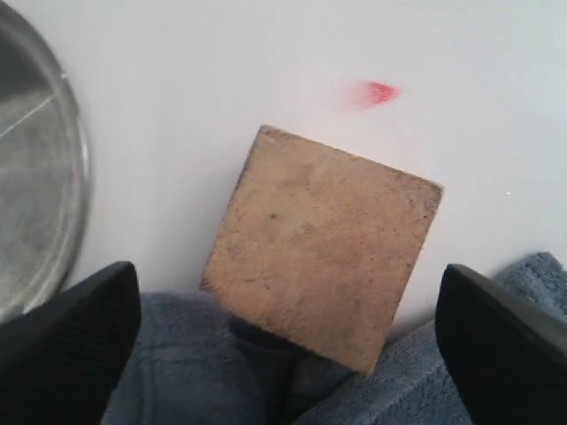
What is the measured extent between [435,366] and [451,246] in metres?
0.140

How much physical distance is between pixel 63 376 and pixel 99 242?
0.754 ft

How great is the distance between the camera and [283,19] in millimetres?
255

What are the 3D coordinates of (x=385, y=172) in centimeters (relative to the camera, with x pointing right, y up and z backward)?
(3.7, 0.8, -15.8)

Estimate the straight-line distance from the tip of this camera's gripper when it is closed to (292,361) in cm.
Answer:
11.4

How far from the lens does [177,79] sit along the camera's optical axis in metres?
0.269

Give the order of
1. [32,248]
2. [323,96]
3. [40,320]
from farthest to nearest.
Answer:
[32,248] → [323,96] → [40,320]

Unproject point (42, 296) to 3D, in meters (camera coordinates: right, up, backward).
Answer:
(-0.158, -0.066, -0.289)

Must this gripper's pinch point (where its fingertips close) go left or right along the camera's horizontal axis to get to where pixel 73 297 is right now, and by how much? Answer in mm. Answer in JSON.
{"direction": "left", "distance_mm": 44}

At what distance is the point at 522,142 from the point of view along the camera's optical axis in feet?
0.739

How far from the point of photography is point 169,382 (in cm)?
16.3

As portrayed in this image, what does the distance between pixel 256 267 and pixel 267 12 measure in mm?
160

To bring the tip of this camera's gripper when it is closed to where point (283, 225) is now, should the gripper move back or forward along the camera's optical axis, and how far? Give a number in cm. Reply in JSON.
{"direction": "forward", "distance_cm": 4.8}

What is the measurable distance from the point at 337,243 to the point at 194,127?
141 mm

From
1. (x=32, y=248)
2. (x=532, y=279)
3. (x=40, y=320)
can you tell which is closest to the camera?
(x=40, y=320)

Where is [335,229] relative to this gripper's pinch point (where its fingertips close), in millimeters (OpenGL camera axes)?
(18, 21, -44)

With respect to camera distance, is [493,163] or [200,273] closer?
[493,163]

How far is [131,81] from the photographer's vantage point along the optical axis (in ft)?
0.907

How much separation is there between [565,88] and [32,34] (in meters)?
0.316

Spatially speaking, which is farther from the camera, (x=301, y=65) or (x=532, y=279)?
(x=301, y=65)

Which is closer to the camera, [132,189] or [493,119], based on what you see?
[493,119]

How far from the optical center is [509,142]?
0.227m

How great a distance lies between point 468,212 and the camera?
0.232m

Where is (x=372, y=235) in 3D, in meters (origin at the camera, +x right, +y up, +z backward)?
(0.033, -0.015, -0.162)

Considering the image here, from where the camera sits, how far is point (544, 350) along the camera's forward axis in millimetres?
73

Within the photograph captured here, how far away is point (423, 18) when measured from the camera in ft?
0.777
